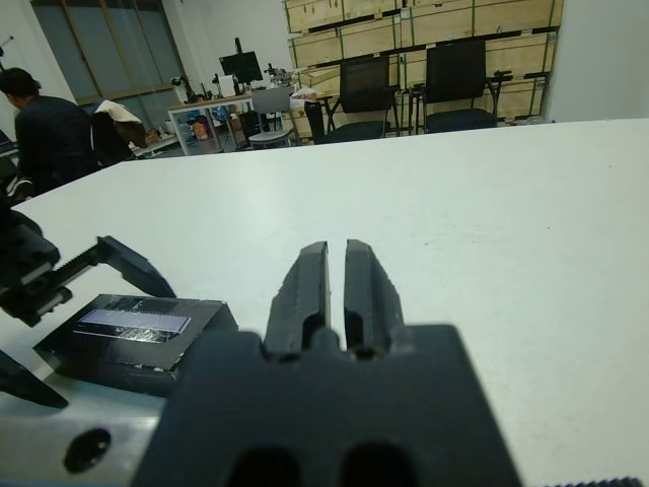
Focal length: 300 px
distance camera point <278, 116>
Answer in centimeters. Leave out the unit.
290

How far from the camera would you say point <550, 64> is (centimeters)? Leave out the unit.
202

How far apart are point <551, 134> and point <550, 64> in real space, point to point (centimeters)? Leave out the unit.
224

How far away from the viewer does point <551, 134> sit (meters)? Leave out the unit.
0.46

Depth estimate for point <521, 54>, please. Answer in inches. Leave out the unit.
80

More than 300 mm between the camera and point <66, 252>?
Yes.

